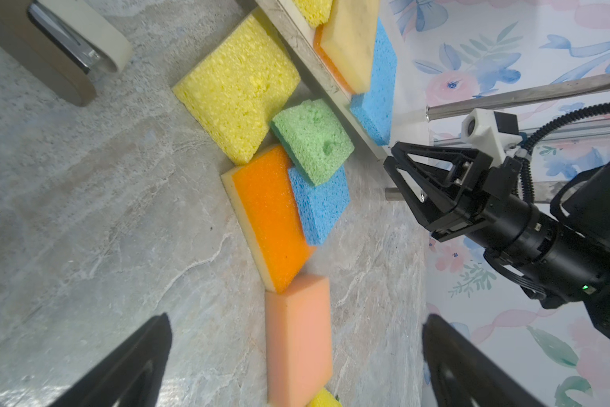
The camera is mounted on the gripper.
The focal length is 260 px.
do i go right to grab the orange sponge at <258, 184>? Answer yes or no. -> no
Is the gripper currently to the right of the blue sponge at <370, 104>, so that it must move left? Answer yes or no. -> no
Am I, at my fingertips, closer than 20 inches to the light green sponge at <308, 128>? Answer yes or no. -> yes
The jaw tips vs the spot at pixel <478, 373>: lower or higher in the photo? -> In the photo, the jaw tips appear higher than the spot at pixel <478, 373>.
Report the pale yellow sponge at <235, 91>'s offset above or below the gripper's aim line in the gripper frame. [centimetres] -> It's 5.1 centimetres up.
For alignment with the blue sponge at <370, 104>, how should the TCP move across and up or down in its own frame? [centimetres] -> Go 8.2 centimetres to the right and 2.9 centimetres up.
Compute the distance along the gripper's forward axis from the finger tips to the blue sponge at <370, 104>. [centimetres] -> About 21.5 centimetres along the axis.
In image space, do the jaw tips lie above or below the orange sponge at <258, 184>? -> The jaw tips appear below the orange sponge at <258, 184> in the shot.
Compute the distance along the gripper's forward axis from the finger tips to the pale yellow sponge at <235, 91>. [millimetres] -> 160 millimetres more.
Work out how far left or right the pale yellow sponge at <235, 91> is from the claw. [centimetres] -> Should be 4.6 centimetres to the left.
